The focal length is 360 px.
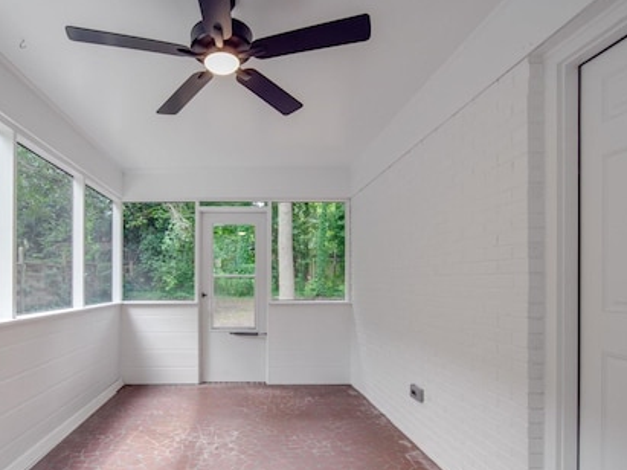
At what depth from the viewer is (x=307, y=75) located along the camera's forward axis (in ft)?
8.53

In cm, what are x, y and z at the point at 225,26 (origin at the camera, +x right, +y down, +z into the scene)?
(-41, -88, 165)

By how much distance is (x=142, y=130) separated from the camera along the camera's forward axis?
3228 millimetres

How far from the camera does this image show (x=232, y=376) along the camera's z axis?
4274 millimetres

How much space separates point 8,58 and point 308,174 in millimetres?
3133

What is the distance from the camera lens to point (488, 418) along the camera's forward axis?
2.05 m

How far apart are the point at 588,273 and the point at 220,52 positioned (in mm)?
1924

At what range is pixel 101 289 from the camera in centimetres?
364

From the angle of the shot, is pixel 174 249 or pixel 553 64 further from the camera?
pixel 174 249

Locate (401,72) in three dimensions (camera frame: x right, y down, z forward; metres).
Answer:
(0.51, -1.02, 2.71)

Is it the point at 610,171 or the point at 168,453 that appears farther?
the point at 168,453

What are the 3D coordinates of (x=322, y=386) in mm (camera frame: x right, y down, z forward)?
(64, 1835, 4230)

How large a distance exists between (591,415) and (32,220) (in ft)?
11.3

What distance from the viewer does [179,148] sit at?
3730 millimetres

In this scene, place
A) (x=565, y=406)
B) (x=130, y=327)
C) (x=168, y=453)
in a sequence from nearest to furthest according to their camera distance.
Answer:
(x=565, y=406) → (x=168, y=453) → (x=130, y=327)

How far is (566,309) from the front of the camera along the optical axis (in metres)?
1.81

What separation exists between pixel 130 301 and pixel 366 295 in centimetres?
279

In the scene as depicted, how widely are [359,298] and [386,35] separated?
2699 mm

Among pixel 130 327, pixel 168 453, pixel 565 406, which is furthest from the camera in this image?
pixel 130 327

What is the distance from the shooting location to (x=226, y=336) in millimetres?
4350

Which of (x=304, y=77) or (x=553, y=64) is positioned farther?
(x=304, y=77)

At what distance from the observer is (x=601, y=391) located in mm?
1693

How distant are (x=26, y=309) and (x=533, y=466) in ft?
10.3
